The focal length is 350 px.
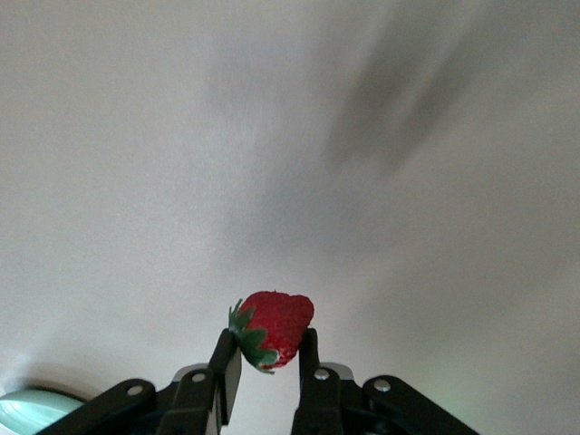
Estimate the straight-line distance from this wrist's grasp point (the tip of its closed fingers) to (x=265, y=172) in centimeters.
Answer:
11.3

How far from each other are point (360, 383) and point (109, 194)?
0.304 m

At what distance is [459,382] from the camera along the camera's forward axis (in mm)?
342

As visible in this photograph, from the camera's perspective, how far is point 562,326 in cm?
27.8

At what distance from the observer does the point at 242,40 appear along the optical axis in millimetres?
184

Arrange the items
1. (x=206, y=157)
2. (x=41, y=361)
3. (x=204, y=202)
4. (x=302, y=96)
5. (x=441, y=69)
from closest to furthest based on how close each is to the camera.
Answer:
(x=441, y=69) < (x=302, y=96) < (x=206, y=157) < (x=204, y=202) < (x=41, y=361)

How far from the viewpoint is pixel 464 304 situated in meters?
0.279

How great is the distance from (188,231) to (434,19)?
21.3 cm

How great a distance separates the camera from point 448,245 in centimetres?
24.6

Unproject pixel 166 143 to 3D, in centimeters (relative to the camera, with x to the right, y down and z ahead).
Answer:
(-8.3, -4.9, 23.0)

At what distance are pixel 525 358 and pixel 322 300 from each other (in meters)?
0.189

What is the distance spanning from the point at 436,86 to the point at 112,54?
7.10 inches

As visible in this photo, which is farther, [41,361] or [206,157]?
[41,361]

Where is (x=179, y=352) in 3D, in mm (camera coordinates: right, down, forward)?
(-126, 149, 391)

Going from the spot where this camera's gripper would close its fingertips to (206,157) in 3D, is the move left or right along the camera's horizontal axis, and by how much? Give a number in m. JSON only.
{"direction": "left", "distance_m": 0.046}

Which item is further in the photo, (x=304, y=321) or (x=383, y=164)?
(x=383, y=164)

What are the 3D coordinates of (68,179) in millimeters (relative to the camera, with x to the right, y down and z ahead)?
(-167, -29, 260)

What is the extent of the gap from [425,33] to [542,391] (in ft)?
1.151

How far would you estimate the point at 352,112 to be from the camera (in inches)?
7.83

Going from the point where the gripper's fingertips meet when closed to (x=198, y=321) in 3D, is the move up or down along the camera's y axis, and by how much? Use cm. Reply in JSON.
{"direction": "down", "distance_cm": 4.2}

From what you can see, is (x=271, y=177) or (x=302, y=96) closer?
(x=302, y=96)

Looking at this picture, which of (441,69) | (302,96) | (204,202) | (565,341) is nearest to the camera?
(441,69)

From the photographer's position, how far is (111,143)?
0.770ft

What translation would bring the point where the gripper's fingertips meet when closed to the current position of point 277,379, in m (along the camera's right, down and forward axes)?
(-0.005, 0.118, 0.224)

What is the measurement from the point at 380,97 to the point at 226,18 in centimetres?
9.1

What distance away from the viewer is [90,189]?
10.35 inches

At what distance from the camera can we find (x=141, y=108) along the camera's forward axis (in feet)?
0.710
